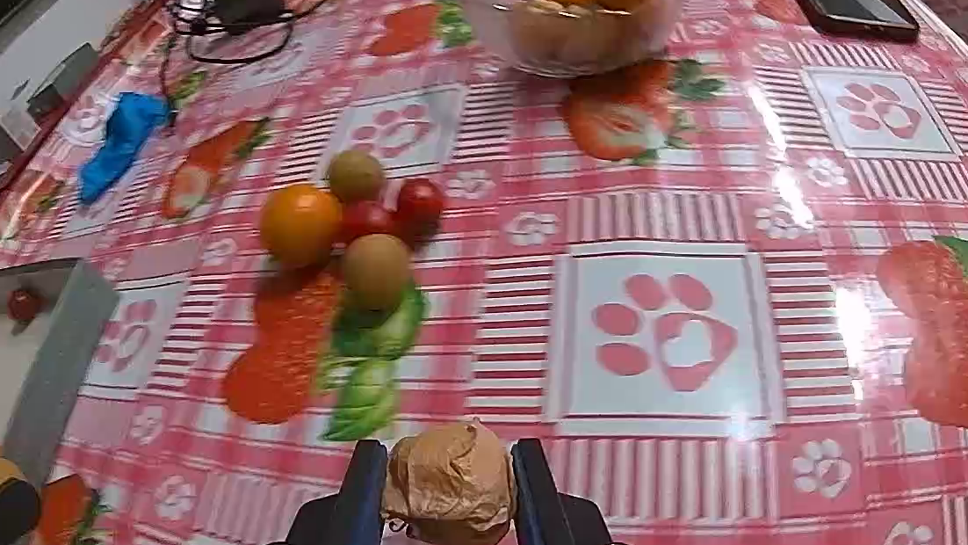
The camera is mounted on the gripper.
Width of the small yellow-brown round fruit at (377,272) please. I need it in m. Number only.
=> 0.025
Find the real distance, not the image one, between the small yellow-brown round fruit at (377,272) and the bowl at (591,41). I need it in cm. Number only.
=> 14.6
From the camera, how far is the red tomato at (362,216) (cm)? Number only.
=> 21.0
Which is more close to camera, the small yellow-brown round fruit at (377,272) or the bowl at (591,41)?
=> small yellow-brown round fruit
